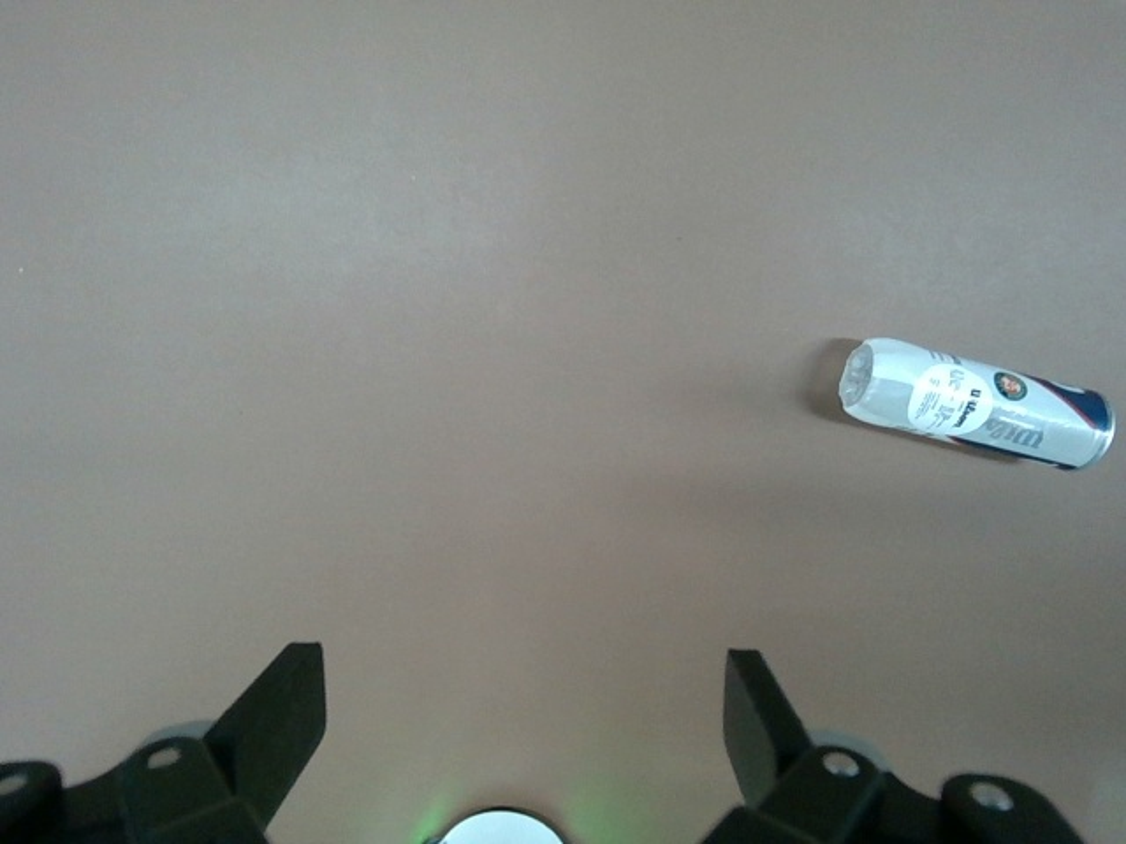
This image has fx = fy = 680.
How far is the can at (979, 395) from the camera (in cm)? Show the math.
Real size: about 7.0 cm
Edge pixels: (967, 445), (987, 365)
Apparent size = sqrt((987 - 967)^2 + (445 - 365)^2) = 82 px
Depth = focal length * real size / apparent size = 680 * 7.0 / 82 = 58.0 cm
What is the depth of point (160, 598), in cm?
68.3
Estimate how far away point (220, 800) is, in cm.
9.3
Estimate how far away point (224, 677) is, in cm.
69.9
